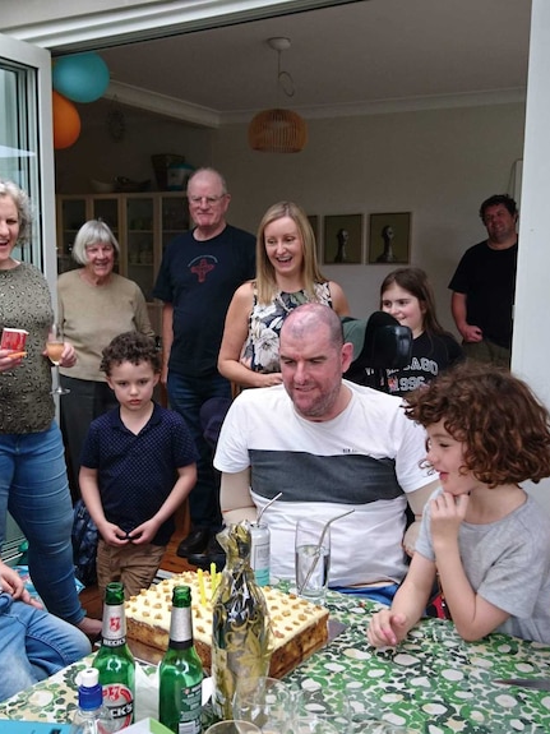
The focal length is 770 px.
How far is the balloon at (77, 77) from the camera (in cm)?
377.9
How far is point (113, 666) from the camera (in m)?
1.077
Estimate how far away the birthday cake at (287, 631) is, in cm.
126.5
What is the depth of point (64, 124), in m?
4.148
